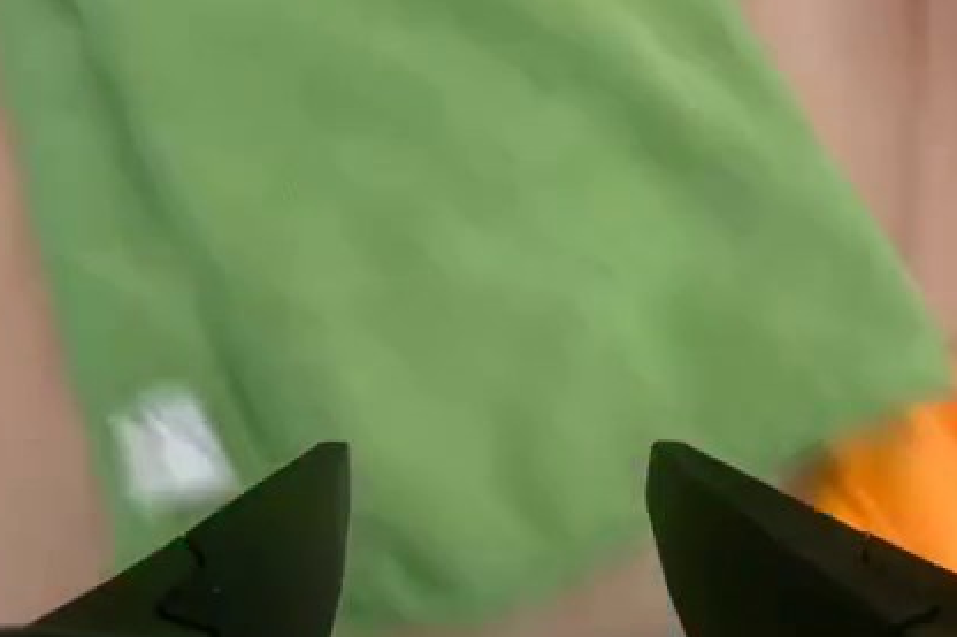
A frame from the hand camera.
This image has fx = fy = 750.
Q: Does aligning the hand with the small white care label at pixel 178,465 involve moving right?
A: No
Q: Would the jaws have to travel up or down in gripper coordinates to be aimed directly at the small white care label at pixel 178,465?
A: Down
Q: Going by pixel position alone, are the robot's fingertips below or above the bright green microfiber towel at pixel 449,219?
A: Below
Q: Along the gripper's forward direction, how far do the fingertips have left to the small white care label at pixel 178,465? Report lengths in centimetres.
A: 4.0 centimetres
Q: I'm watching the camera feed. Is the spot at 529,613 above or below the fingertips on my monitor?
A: Below
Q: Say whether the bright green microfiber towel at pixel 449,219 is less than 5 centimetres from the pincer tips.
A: No
